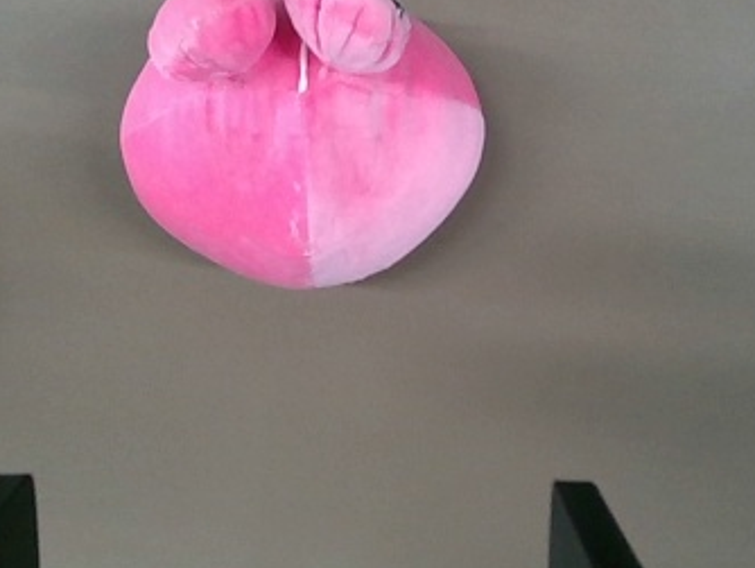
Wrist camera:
Quick check: is the toy to the left of the end effector?
Answer: yes
Does forward motion of 50 centimetres put the gripper's fingertips on the far side of the point level with the toy?
Answer: yes
Which vertical direction in image space decreases the gripper's distance from the toy?
Answer: up
